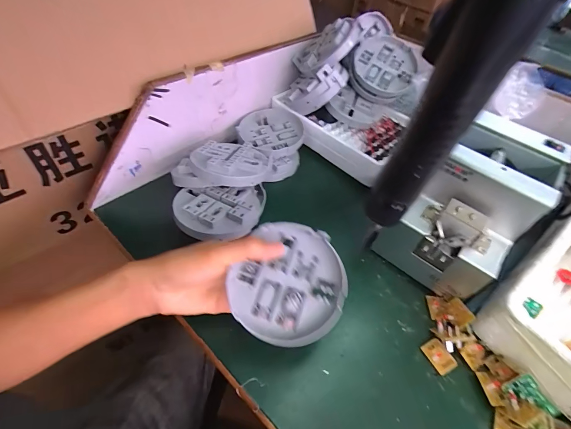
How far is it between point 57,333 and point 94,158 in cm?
26.3

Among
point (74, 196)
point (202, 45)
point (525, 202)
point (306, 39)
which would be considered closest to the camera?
point (525, 202)

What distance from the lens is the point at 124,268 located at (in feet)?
0.87

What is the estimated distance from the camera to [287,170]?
46.9 centimetres

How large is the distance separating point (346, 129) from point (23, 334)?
48.8 centimetres

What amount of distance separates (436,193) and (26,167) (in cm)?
50.6

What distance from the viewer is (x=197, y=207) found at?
0.35 metres

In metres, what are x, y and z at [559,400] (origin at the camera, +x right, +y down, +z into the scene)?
(0.260, 0.176, 0.286)

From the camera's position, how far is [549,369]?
273 millimetres

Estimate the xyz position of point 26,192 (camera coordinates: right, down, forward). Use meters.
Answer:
(-0.342, -0.030, 0.398)

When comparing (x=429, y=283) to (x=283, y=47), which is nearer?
(x=429, y=283)

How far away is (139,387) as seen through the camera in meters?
0.46

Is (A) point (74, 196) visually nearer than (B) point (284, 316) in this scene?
No

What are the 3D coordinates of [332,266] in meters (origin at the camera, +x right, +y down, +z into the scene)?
(0.044, 0.048, 0.282)

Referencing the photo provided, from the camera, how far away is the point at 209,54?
2.037ft

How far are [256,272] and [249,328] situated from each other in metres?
0.05

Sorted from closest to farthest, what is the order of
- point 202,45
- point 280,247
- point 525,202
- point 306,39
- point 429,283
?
1. point 280,247
2. point 525,202
3. point 429,283
4. point 306,39
5. point 202,45

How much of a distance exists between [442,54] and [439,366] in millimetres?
293

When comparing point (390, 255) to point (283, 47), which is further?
point (283, 47)

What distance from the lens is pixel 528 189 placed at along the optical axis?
0.29 m

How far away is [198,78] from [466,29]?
1.069ft

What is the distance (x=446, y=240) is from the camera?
0.33m

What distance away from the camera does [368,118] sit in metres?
0.50
